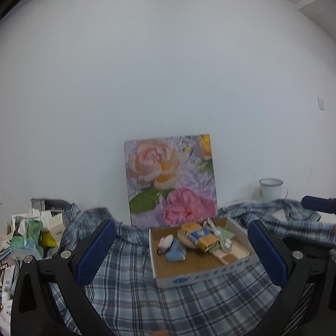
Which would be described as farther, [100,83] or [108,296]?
[100,83]

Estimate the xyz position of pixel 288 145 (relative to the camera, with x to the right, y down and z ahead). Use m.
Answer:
(0.628, -0.126, 0.653)

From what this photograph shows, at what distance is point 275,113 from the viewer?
623mm

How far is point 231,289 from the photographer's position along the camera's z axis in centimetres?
22.2

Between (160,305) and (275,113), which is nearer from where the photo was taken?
(160,305)

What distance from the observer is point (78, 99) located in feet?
1.69

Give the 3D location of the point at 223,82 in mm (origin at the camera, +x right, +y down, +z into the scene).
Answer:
(227, -367, 576)

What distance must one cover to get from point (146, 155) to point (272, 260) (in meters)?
0.49

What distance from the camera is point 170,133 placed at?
0.58 meters

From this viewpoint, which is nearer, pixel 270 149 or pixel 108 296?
pixel 108 296

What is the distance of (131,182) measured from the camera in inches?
20.41

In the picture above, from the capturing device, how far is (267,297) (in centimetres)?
17.4

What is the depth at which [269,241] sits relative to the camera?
0.228 feet

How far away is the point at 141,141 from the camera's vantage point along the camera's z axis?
53.8 centimetres

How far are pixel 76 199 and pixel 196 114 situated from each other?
23.07 inches

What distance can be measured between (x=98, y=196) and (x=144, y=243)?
11.18 inches

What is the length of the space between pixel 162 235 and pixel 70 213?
0.33 meters
